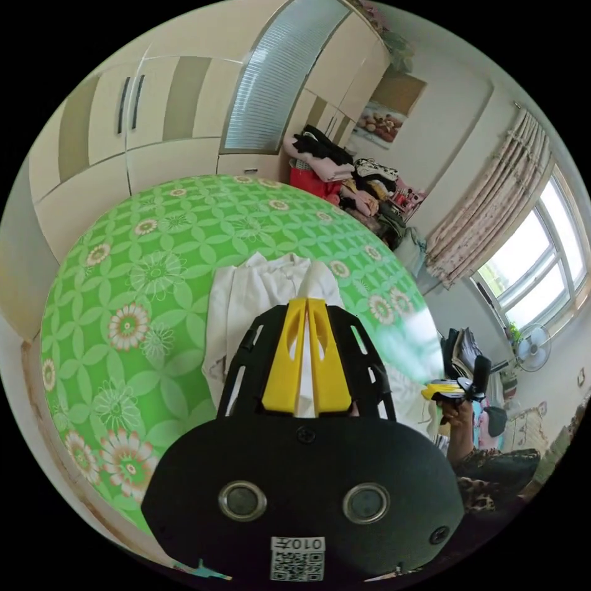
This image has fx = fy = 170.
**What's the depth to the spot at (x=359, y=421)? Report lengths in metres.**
0.05 metres

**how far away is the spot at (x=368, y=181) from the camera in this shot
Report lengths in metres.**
1.38 metres

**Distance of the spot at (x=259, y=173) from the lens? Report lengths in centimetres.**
105 centimetres

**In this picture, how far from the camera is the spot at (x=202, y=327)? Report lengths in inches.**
11 inches

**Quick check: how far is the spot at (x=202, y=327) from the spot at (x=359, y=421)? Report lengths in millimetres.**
291 millimetres

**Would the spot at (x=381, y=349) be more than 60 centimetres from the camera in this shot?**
no

